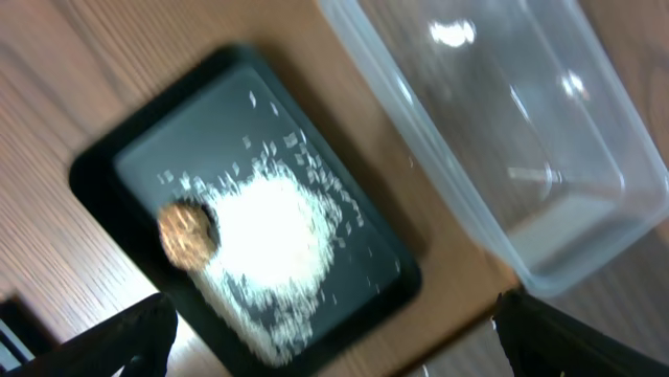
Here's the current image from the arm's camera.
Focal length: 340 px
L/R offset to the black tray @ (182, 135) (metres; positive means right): -0.142
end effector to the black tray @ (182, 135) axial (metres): 0.229
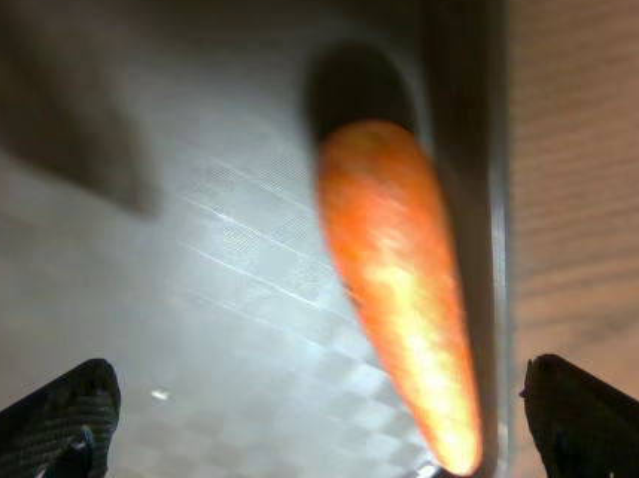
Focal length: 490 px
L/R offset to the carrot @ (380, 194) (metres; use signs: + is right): 0.013
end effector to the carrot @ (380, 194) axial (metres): 0.020
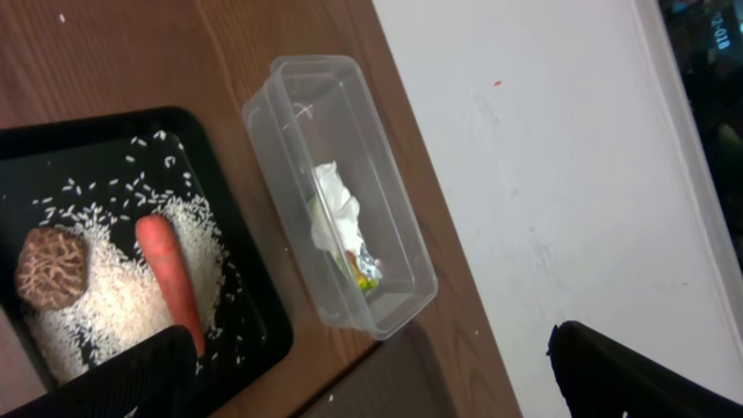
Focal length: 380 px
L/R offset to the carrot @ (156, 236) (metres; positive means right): -0.195
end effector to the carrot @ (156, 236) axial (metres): 0.219
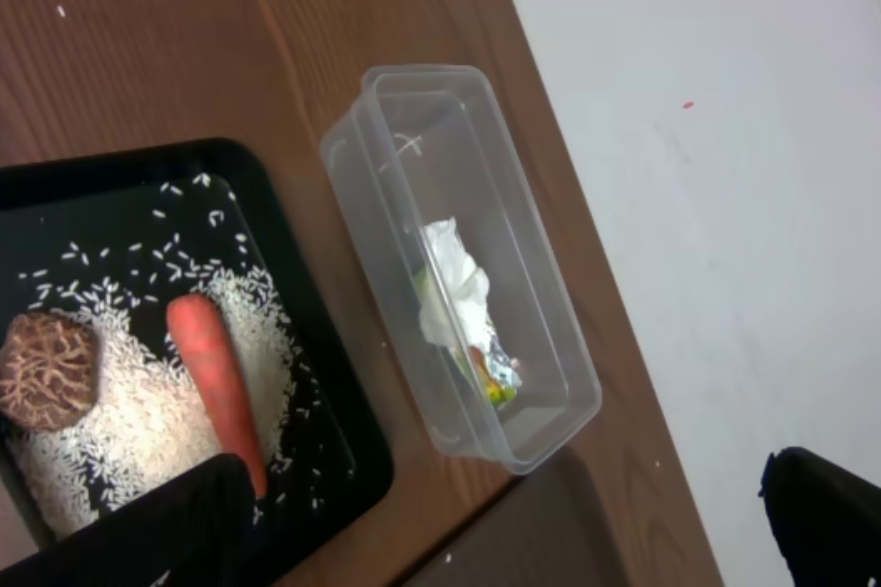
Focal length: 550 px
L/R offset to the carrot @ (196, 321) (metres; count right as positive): -0.195
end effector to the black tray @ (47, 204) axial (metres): 0.235
